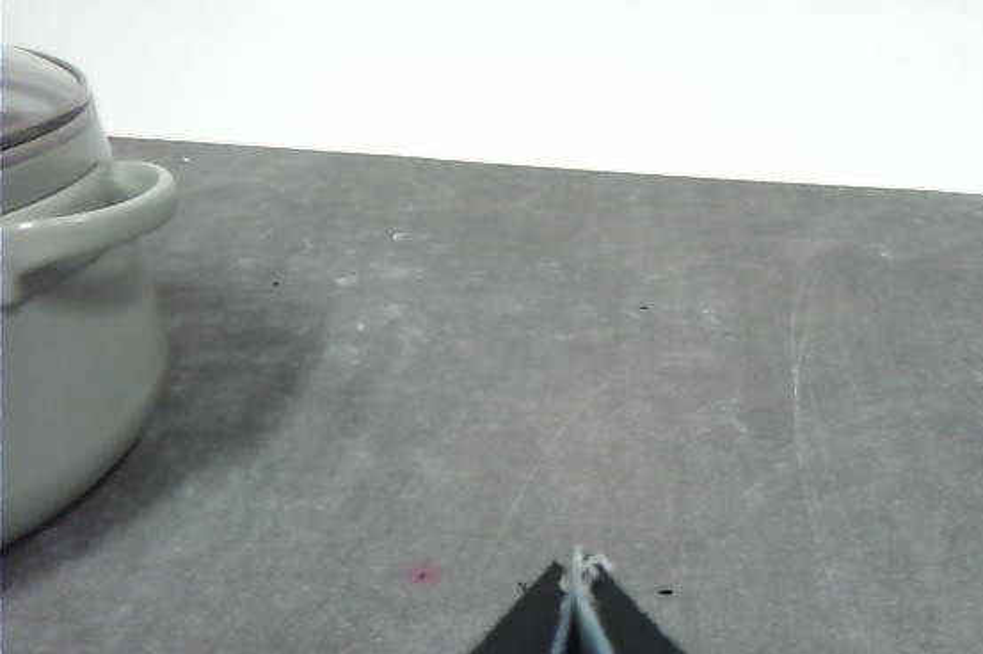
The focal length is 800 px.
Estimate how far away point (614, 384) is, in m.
0.416
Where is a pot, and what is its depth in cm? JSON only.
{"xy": [63, 320], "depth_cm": 26.0}
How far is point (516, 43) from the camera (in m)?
0.665
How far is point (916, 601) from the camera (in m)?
0.297
